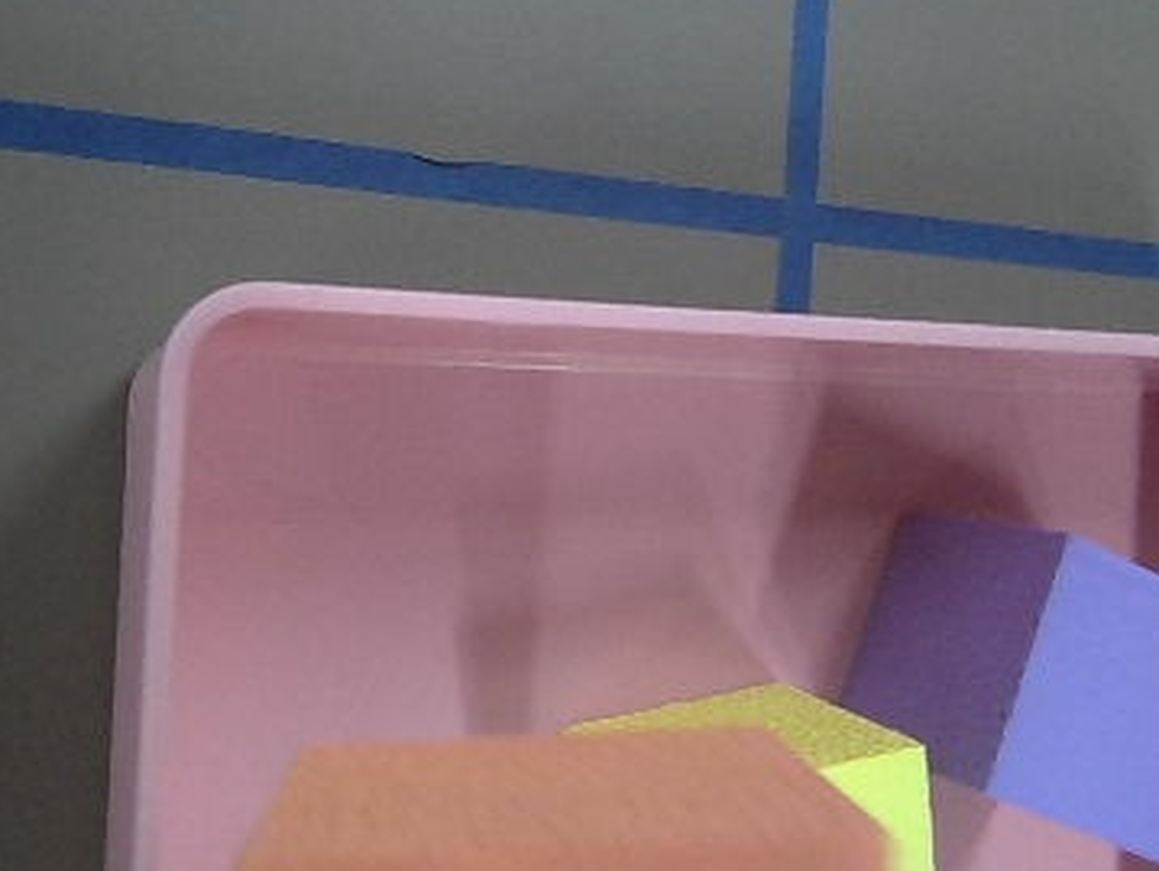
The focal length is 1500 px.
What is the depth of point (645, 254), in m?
0.366
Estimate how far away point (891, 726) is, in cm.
35.9
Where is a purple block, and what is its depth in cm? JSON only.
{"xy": [1063, 678], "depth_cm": 33.2}
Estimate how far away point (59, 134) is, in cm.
31.5
